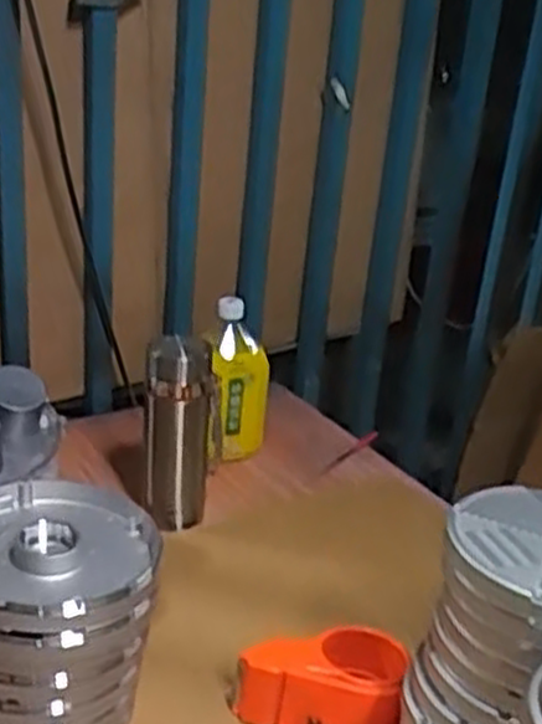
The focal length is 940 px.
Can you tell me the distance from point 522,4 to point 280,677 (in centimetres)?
101.7

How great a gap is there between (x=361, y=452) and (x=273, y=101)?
446 millimetres

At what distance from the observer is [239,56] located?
1.149 meters

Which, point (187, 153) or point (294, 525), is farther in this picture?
point (187, 153)

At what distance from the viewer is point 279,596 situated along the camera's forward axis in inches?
34.45

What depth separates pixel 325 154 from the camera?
4.133ft

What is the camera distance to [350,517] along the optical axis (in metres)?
1.007

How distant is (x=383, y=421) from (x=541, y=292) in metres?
0.358

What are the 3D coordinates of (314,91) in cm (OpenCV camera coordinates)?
(5.2, -33.9, 122.0)

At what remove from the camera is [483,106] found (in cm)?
140.9

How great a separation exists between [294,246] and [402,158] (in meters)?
0.193

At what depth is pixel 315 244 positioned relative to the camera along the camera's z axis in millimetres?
1312

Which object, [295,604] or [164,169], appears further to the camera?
[164,169]

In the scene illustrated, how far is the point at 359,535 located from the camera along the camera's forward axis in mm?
971

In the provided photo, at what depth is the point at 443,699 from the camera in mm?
615

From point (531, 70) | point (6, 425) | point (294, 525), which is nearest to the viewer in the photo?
point (6, 425)

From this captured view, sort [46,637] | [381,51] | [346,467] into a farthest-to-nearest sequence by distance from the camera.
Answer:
[381,51] > [346,467] > [46,637]

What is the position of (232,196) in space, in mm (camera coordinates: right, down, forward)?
(-52, -214, 1244)

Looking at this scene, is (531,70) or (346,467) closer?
(346,467)

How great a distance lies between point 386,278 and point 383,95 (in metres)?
0.259

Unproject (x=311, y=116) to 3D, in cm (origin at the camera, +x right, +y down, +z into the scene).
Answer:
(4.9, -31.1, 123.0)

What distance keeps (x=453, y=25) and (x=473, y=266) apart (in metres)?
0.401

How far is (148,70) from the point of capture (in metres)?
1.127
